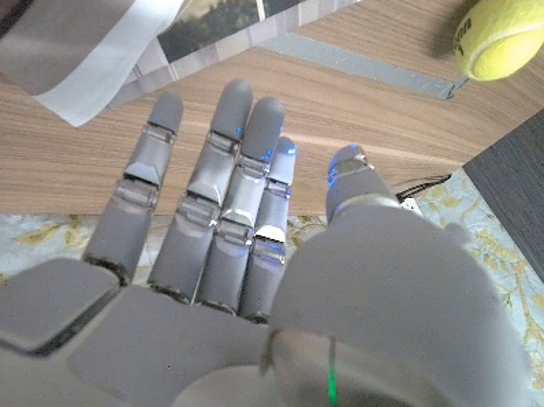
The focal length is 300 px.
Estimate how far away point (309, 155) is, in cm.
41.6
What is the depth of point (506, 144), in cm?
143.3
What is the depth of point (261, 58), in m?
0.27
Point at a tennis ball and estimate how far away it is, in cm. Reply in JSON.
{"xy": [502, 32], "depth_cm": 25.0}
